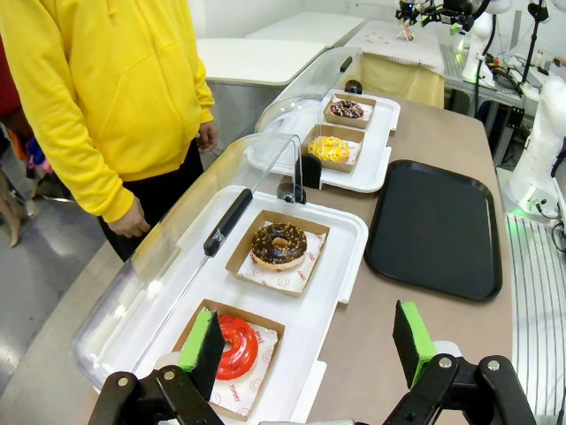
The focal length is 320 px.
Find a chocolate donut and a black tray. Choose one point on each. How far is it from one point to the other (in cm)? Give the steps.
Chocolate donut: pixel (278, 243), depth ≈ 52.9 cm
Black tray: pixel (433, 234), depth ≈ 57.0 cm
Difference across the image ≈ 29.8 cm
Depth difference = 57.0 - 52.9 = 4.1 cm
Total distance = sqrt(difference across the image^2 + depth difference^2) = sqrt(29.8^2 + 4.1^2) = 30.1 cm
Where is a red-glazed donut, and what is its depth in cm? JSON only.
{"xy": [236, 360], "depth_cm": 38.4}
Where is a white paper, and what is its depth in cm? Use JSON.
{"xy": [292, 281], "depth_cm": 50.4}
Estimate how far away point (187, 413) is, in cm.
7.7
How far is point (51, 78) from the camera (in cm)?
40.1
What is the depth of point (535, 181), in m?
0.709
